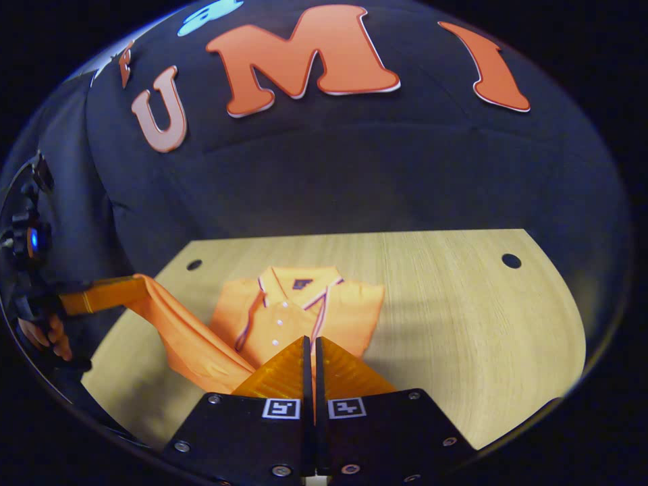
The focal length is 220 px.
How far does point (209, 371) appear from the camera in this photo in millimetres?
193

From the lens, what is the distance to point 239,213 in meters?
0.574

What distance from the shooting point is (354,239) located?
537 millimetres

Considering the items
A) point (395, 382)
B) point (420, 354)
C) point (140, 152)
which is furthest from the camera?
point (140, 152)

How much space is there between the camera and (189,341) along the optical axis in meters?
0.199

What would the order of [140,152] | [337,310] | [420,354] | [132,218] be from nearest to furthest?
[420,354] → [337,310] → [140,152] → [132,218]

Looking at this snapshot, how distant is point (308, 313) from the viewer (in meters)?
0.345

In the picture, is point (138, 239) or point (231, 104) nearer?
point (231, 104)

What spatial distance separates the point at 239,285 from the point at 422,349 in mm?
370

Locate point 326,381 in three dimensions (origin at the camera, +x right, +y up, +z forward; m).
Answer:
(0.003, -0.076, 0.086)

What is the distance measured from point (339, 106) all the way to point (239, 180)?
1.032ft

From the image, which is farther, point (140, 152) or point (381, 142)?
point (140, 152)

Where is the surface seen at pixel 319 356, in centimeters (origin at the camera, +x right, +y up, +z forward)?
(-0.1, -7.6, 11.2)

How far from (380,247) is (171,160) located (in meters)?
0.627

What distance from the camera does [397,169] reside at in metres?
0.410

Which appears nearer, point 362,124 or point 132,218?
point 362,124

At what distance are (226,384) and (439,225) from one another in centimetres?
56.2

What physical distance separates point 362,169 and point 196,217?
0.528 metres

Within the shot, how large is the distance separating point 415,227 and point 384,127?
0.280m

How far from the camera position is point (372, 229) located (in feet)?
1.766

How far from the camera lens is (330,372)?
0.094 m

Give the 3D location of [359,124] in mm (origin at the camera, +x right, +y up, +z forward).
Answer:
(73, 257, 355)

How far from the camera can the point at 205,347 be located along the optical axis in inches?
7.82
